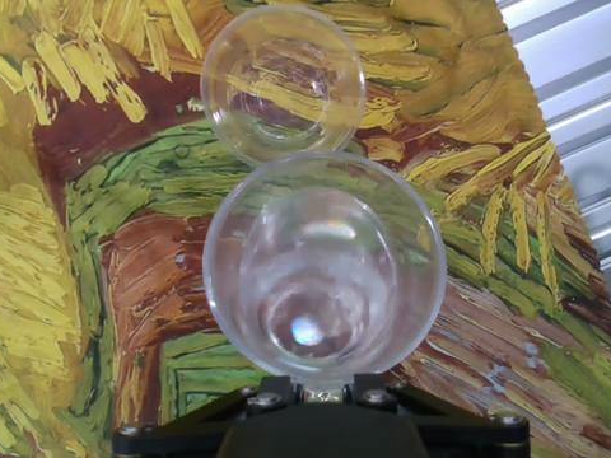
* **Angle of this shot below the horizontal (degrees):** 79
